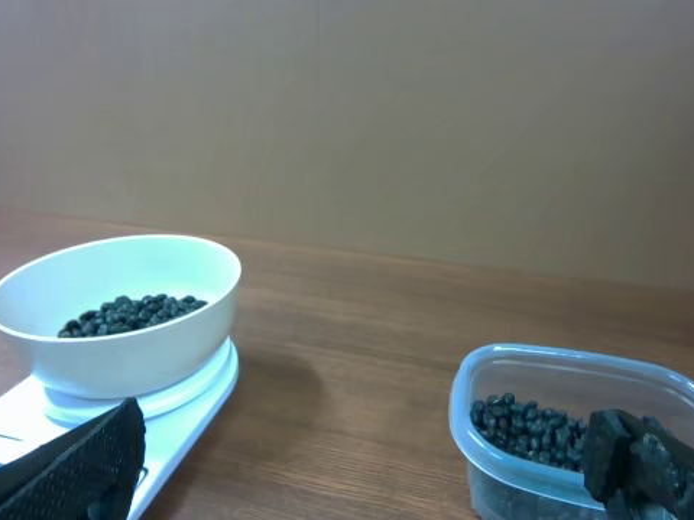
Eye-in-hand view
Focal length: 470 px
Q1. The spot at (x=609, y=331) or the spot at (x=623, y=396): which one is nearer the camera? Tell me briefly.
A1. Closer: the spot at (x=623, y=396)

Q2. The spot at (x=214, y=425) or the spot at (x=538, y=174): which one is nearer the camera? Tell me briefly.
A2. Closer: the spot at (x=214, y=425)

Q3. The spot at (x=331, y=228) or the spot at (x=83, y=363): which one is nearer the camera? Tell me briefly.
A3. Closer: the spot at (x=83, y=363)

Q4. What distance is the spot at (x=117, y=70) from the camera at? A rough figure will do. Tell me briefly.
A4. 0.65m or so.

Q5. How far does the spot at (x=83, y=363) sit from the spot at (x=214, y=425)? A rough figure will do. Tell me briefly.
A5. They're about 0.11m apart.

